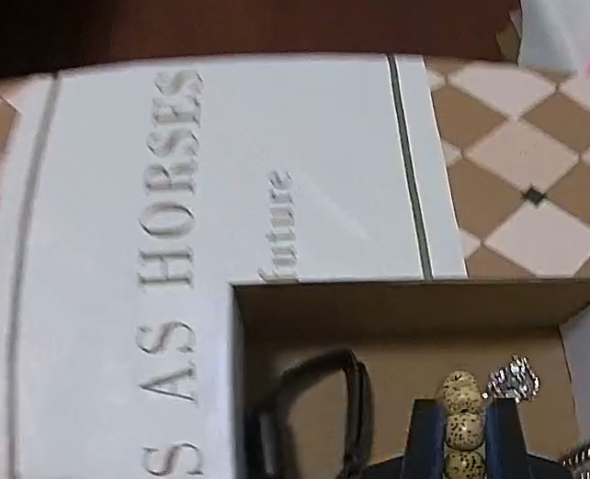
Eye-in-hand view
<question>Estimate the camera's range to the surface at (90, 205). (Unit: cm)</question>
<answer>approximately 30.3 cm</answer>
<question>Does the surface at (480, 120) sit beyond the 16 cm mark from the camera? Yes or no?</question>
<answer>yes</answer>
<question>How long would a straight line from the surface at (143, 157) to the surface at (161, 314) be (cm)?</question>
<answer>approximately 9.4 cm</answer>
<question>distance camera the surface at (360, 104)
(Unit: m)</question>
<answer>approximately 0.340 m</answer>
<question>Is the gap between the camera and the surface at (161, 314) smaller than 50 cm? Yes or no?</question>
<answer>yes</answer>
